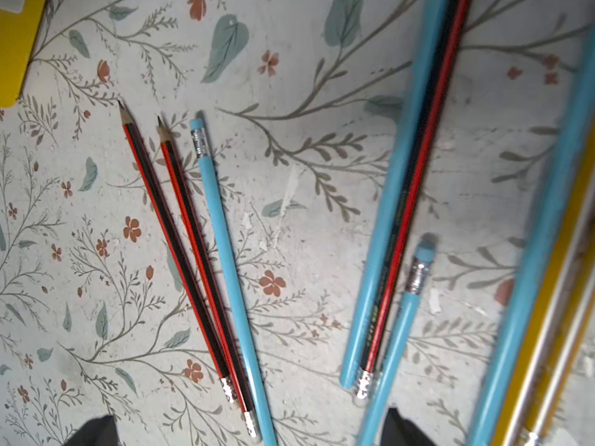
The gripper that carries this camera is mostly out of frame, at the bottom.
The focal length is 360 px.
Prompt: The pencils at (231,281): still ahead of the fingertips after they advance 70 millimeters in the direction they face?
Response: Yes

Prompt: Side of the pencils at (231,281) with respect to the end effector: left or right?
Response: Left

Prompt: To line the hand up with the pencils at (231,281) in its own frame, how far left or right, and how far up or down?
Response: 13 millimeters left / 23 millimeters down

